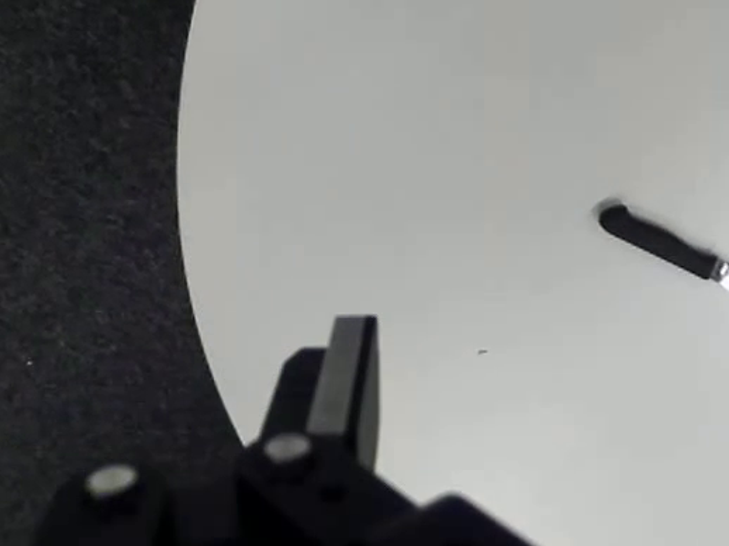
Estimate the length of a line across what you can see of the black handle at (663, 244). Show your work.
Actual size ≈ 10.5 cm
Endpoints: (601, 211), (715, 273)
Size in pixels = √((715 - 601)² + (273 - 211)²) = 130 px
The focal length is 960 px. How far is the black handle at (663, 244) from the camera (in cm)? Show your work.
Depth = focal length · actual size / size in pixels = 960 · 10.5 / 130 = 77.5 cm
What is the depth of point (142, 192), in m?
1.495
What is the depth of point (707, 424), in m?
0.825
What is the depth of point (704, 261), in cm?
74.3
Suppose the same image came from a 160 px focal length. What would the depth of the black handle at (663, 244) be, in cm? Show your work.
Depth = focal length · actual size / size in pixels = 160 · 10.5 / 130 = 12.9 cm
